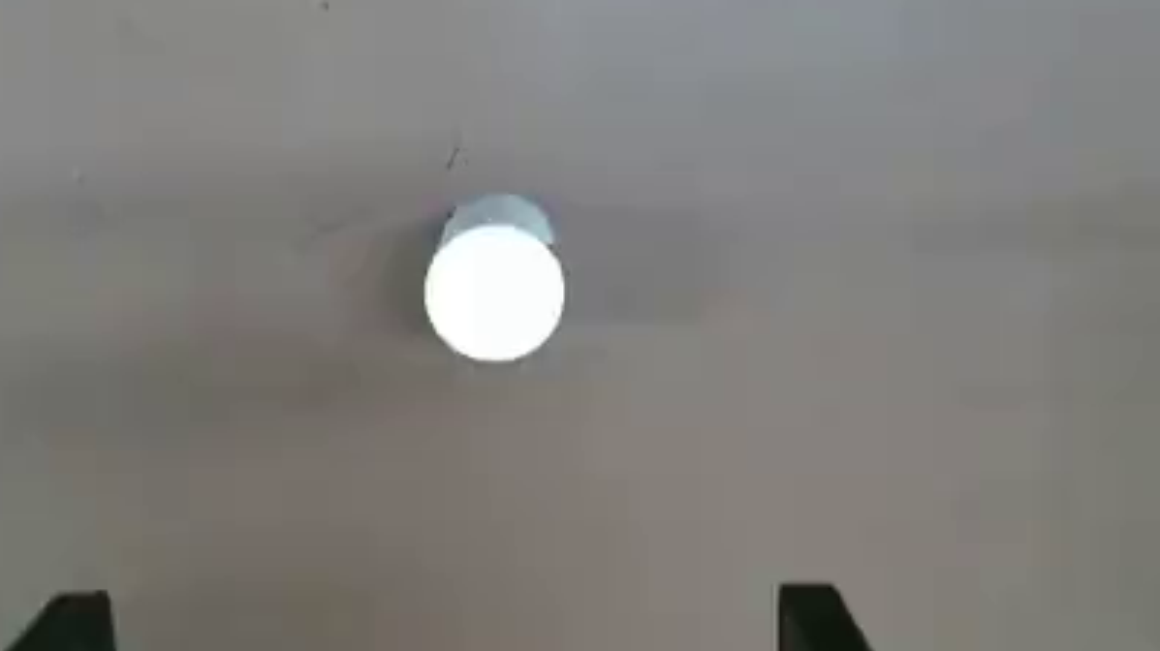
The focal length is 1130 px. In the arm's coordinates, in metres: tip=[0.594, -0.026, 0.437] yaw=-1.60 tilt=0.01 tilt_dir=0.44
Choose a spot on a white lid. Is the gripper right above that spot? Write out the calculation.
White lid: pixel (498, 280)
Spot straight below the gripper: (504, 255)
Error right in the picture ≈ -0.003 m
Error up in the picture ≈ -0.010 m
Picture right, in the arm's axes = (cos(yaw), sin(yaw)) = (cos(-1.60), sin(-1.60)) = (-0.029, -1.000)
Picture up, in the arm's axes = (-sin(yaw), cos(yaw)) = (1.000, -0.029)
Move = error right × picture right + error up × picture up = -0.003 × (-0.029, -1.000) + (-0.010) × (1.000, -0.029) = (-0.010, 0.003) m
Goal = tip + move = (0.594, -0.026) + (-0.010, 0.003) = (0.584, -0.023) m
Distance to move = √((-0.010)² + 0.003²) = 0.010 m
Lined up (within 0.02 m)? 0.010 < 0.02, so yes
